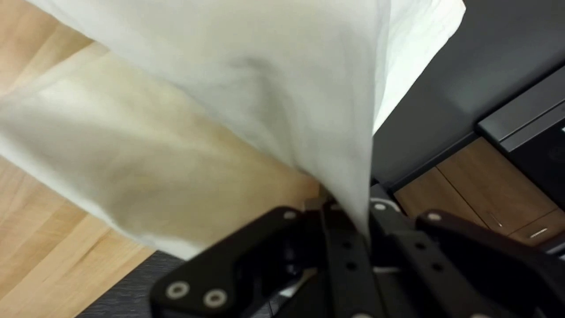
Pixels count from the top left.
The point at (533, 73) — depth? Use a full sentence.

Seen from the camera, the point at (533, 73) lies at a depth of 188 cm.

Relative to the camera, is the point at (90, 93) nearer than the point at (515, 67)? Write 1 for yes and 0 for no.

1

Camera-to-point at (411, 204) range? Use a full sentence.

The camera is separated from the point at (411, 204) by 211 cm.

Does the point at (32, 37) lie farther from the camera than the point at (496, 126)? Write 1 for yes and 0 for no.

0

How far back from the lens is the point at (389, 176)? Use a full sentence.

Seen from the camera, the point at (389, 176) lies at a depth of 214 cm.

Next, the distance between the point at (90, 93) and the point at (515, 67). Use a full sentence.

The point at (90, 93) and the point at (515, 67) are 216 cm apart.

